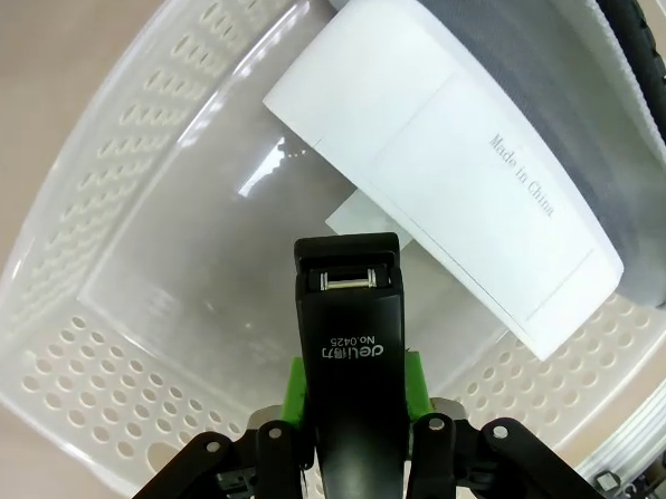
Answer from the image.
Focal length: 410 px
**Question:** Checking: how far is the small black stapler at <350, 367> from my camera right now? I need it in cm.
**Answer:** 10.5 cm.

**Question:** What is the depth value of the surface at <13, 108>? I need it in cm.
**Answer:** 14.6 cm.

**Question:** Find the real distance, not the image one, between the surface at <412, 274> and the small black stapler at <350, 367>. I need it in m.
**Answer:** 0.095 m.

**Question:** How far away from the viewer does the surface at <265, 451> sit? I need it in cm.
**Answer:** 9.0 cm.

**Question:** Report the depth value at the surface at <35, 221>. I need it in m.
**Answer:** 0.095 m.

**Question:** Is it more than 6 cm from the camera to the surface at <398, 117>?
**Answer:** Yes.

